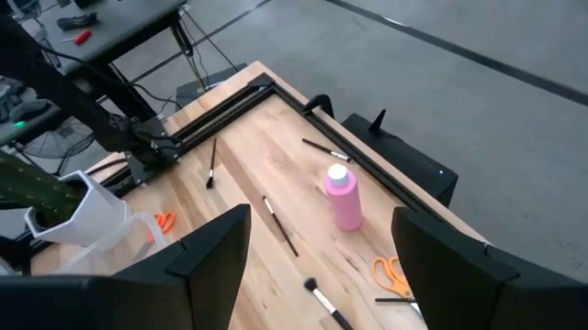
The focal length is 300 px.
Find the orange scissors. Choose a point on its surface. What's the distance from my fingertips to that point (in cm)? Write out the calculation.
Where the fingertips would meet: at (323, 216), depth ≈ 10.9 cm
Orange scissors: at (399, 287), depth ≈ 47.2 cm
Ahead = object depth - fingertip depth = 47.2 - 10.9 = 36.3 cm
Right of the fingertips ≈ 15.6 cm
Down from the fingertips ≈ 17.4 cm
Distance = √(ahead² + right² + down²) = √(36.3² + 15.6² + 17.4²) = 43.2 cm
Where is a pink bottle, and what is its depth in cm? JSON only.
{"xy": [342, 181], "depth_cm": 43.4}
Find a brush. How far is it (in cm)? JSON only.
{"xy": [310, 285], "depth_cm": 50.4}
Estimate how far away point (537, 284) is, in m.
0.054
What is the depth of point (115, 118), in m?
0.635
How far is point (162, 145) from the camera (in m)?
0.764
